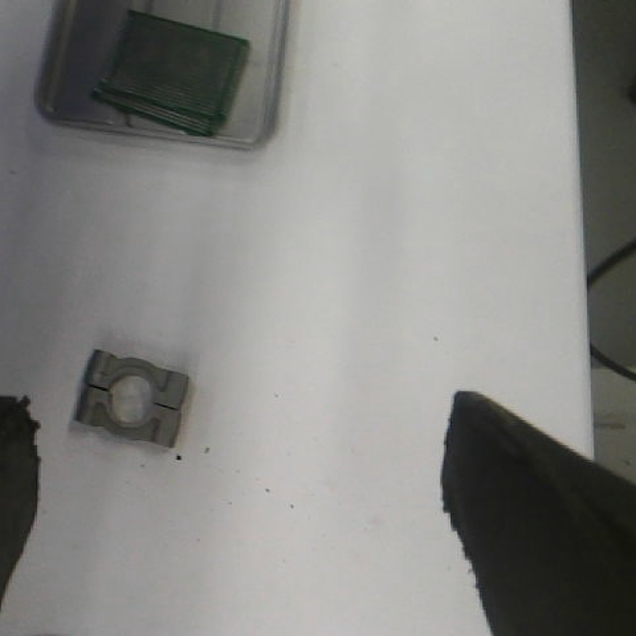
Find the depth of the tray. Answer in cm. Number only.
41.0
how wide the grey clamp block is? Answer in cm. Number only.
5.2
